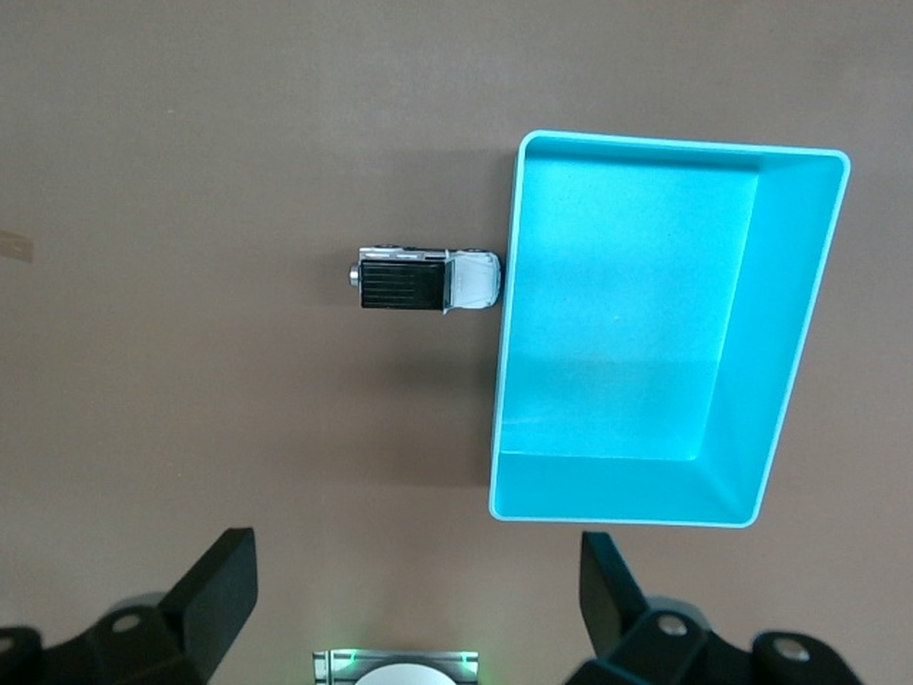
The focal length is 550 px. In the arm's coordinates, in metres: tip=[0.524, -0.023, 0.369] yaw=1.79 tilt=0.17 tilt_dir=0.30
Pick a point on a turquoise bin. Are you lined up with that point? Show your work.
Turquoise bin: at (666, 257)
Spot straight below the gripper: (438, 307)
Offset right in the image ≈ 0.214 m
Offset up in the image ≈ 0.034 m
Image right, in the arm's axes = (cos(yaw), sin(yaw)) = (cos(1.79), sin(1.79)) = (-0.217, 0.976)
Image up, in the arm's axes = (-sin(yaw), cos(yaw)) = (-0.976, -0.217)
Move = offset right · image right + offset up · image up = 0.214 · (-0.217, 0.976) + 0.034 · (-0.976, -0.217) = (-0.080, 0.201) m
Target = tip + move = (0.524, -0.023) + (-0.080, 0.201) = (0.444, 0.178) m
Distance to move = √((-0.080)² + 0.201²) = 0.216 m
Lined up (within 0.02 m)? 0.216 ≥ 0.02, so no
